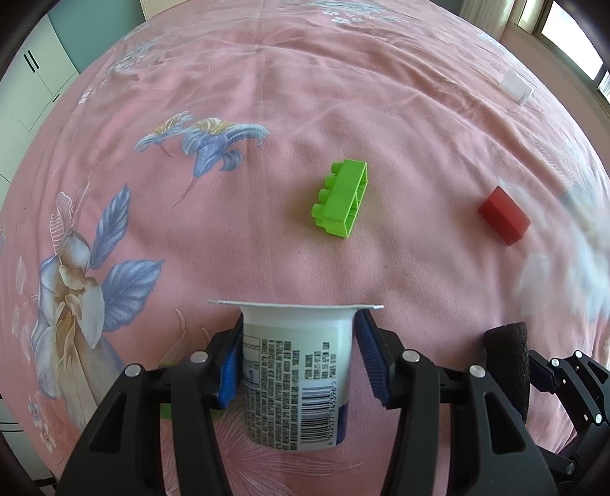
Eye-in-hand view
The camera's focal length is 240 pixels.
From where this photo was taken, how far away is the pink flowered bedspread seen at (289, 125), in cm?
~16.7 centimeters
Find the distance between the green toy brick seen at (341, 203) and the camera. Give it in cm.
~12.6 centimeters
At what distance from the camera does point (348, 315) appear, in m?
~0.084 meters
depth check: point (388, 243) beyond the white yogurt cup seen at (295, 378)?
Yes
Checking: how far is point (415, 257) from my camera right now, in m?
~0.134 meters
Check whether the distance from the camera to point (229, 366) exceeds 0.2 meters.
No
